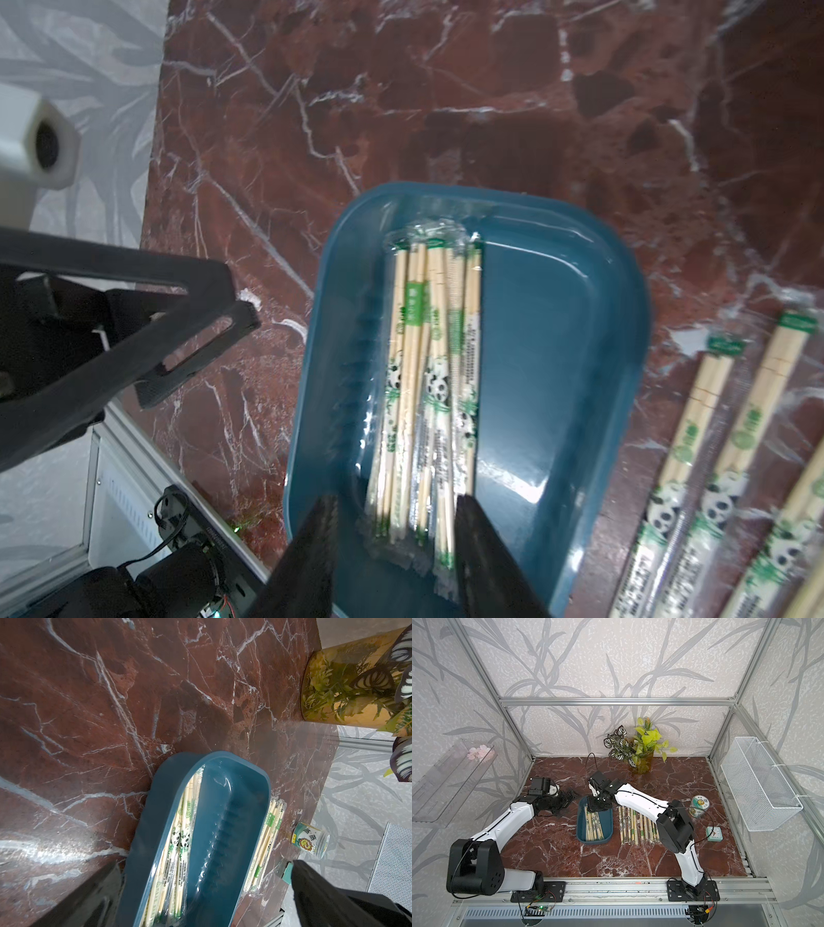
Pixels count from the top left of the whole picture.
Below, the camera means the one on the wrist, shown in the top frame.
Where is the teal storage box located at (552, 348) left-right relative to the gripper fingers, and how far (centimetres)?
9.3 centimetres to the right
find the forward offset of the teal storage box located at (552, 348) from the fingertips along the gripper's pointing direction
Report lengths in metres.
0.114 metres
